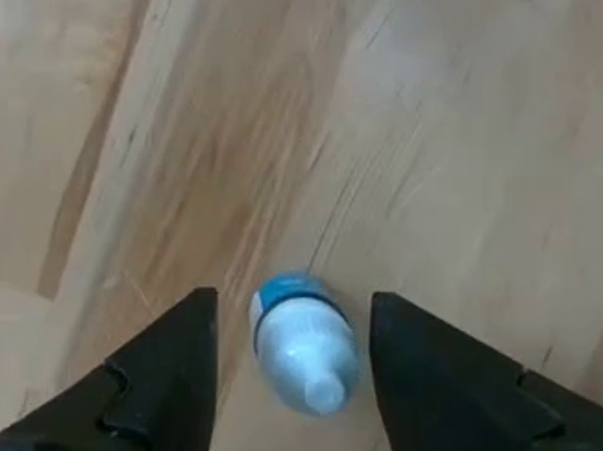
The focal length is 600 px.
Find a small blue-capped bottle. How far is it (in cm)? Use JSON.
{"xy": [306, 344], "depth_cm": 9.3}
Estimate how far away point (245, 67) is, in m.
0.131
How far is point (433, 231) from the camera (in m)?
0.135
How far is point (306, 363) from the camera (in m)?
0.090
